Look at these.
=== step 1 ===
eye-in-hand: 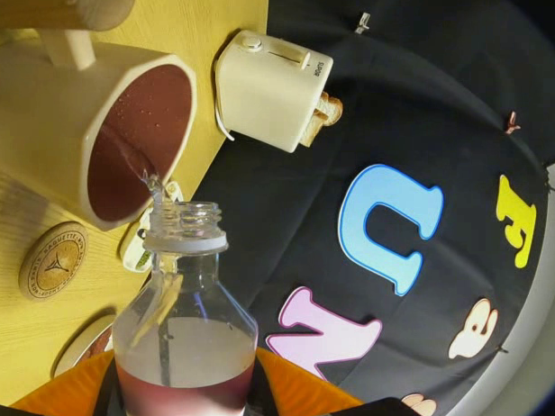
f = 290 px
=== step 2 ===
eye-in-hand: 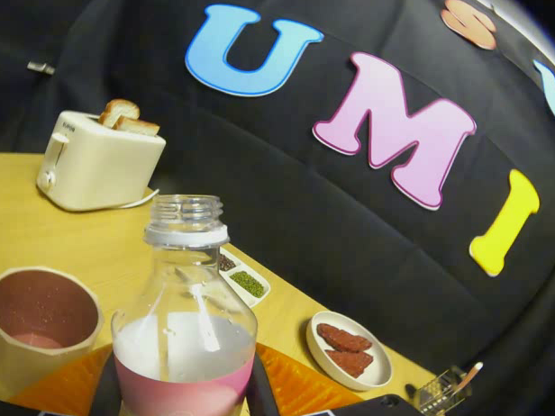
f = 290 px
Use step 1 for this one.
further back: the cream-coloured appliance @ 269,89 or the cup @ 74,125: cream-coloured appliance
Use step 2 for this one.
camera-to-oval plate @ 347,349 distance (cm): 40.6
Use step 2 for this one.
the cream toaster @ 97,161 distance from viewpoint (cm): 39.9
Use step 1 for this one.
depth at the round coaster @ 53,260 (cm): 21.2
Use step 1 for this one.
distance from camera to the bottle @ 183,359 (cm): 8.7
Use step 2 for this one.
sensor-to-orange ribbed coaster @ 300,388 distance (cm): 9.6
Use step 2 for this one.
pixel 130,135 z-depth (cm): 44.3
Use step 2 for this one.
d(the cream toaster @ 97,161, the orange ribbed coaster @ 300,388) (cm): 45.4
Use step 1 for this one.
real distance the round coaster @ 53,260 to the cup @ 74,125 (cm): 21.1
